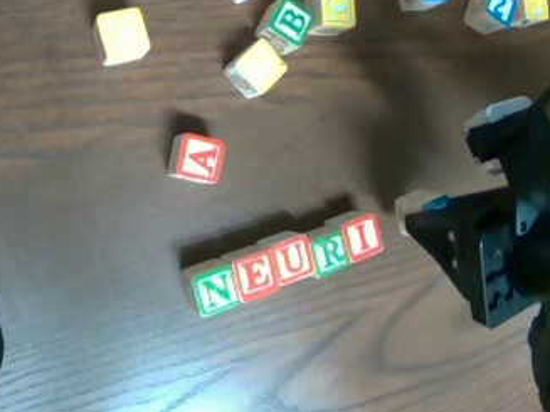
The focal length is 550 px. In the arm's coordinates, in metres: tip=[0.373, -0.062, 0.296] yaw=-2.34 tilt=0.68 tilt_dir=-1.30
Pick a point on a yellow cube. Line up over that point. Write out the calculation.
Yellow cube: pixel (120, 34)
Going straight down, the gripper lands at: (88, 229)
Error right in the image ≈ 0.011 m
Error up in the image ≈ 0.130 m
Image right, in the arm's axes = (cos(yaw), sin(yaw)) = (cos(-2.34), sin(-2.34)) = (-0.696, -0.718)
Image up, in the arm's axes = (-sin(yaw), cos(yaw)) = (0.718, -0.696)
Move = error right × image right + error up × image up = 0.011 × (-0.696, -0.718) + 0.130 × (0.718, -0.696) = (0.086, -0.098) m
Target = tip + move = (0.373, -0.062) + (0.086, -0.098) = (0.459, -0.160) m
Distance to move = √(0.086² + (-0.098)²) = 0.130 m
Lined up before moving (within 0.02 m)? 0.130 ≥ 0.02, so no
